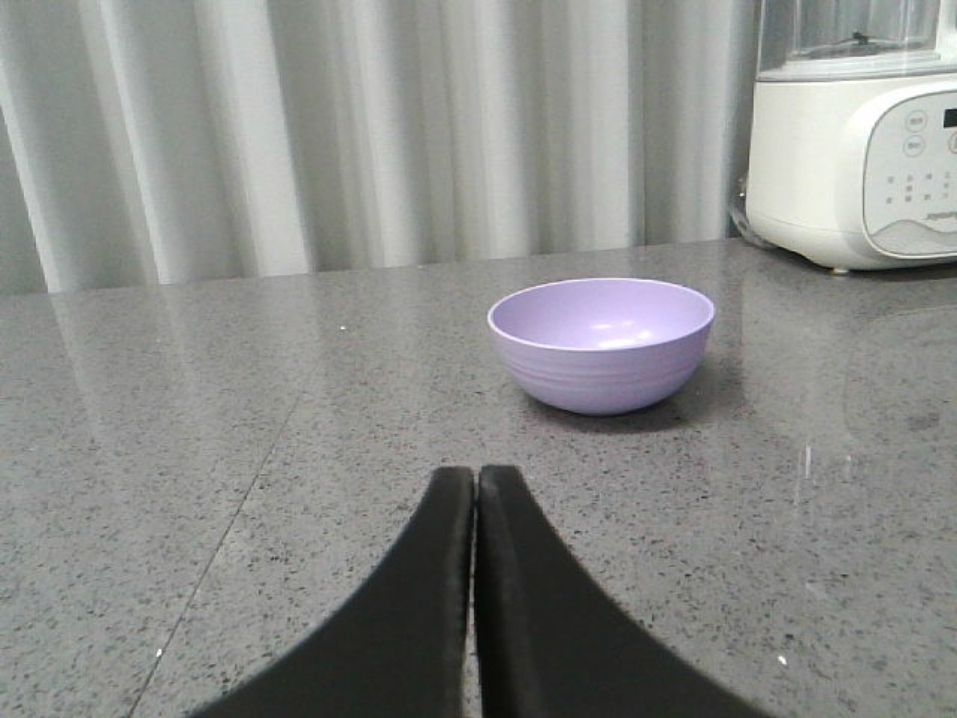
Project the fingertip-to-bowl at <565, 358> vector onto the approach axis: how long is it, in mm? 264
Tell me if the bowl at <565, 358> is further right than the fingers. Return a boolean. true
